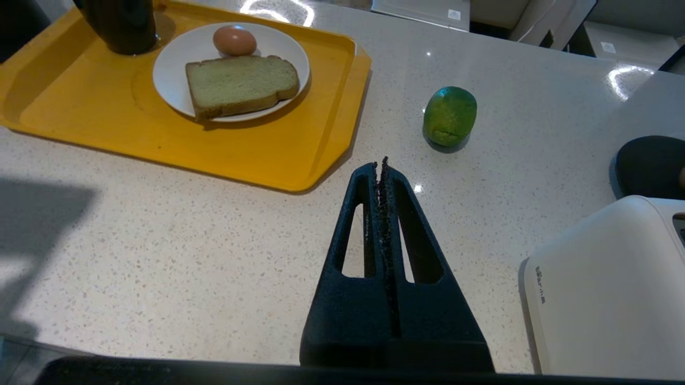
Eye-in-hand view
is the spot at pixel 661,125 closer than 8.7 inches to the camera no
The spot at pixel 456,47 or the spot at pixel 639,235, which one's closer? spot at pixel 639,235
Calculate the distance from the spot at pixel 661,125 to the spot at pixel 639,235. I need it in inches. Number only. 16.4
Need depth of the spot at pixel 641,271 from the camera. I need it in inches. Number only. 8.7
